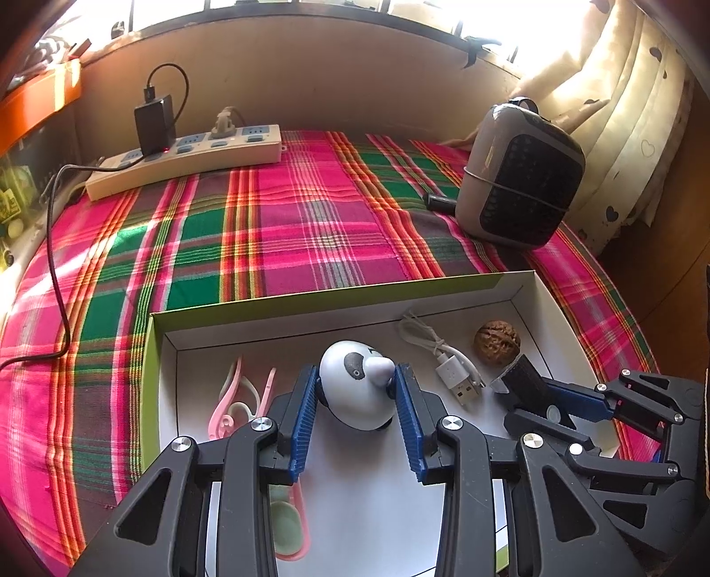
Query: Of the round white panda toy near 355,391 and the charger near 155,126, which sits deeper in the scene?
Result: charger
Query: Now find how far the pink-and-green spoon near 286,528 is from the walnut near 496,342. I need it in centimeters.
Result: 14.1
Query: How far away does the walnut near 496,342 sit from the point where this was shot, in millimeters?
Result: 142
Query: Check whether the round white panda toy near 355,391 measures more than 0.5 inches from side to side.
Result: yes
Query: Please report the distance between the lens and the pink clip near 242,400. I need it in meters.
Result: 0.111
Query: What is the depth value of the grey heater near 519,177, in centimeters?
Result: 17.7
